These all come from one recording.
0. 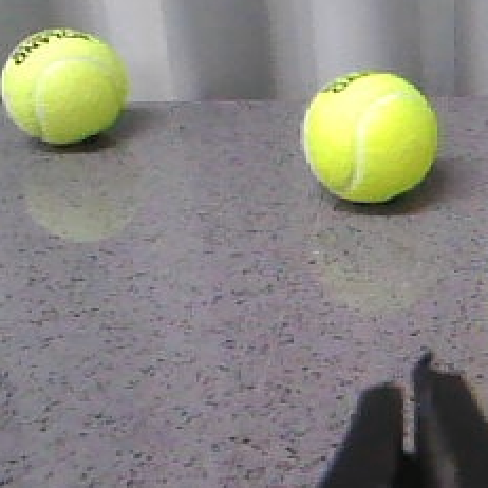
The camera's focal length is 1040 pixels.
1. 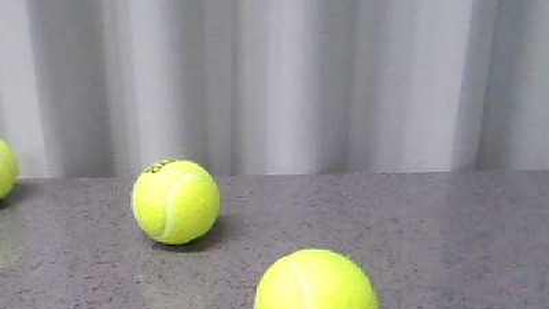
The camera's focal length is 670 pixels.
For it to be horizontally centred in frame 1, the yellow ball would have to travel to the right.
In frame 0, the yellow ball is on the right.
